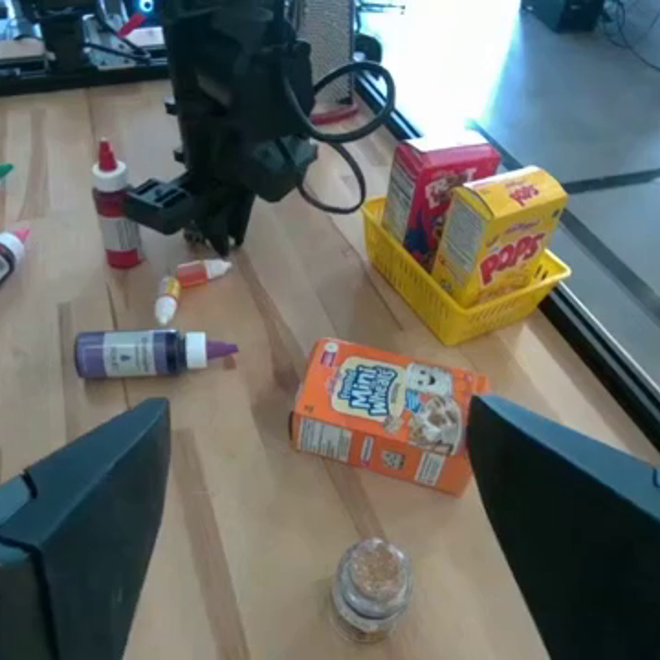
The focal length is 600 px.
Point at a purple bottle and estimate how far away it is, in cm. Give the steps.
Position in the image: (120, 354)
Opposite edges: (75, 356), (235, 351)
Apparent size = sqrt((235 - 75)^2 + (356 - 351)^2) = 160 px
Real size: about 11.7 cm
Distance = focal length * real size / apparent size = 600 * 11.7 / 160 = 43.9 cm
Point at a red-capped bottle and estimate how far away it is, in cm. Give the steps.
Position in the image: (120, 230)
Opposite edges: (100, 140), (127, 265)
Apparent size = sqrt((127 - 100)^2 + (265 - 140)^2) = 128 px
Real size: about 11.2 cm
Distance = focal length * real size / apparent size = 600 * 11.2 / 128 = 52.5 cm
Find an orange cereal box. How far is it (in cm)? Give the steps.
Position in the image: (380, 415)
Opposite edges: (374, 470), (406, 359)
Apparent size = sqrt((406 - 374)^2 + (470 - 359)^2) = 116 px
Real size: about 8.0 cm
Distance = focal length * real size / apparent size = 600 * 8.0 / 116 = 41.4 cm
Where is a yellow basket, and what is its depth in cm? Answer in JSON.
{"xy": [453, 321], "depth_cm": 46.2}
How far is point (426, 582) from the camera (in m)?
0.359
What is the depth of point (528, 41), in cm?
310.4
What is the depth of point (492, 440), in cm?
9.7
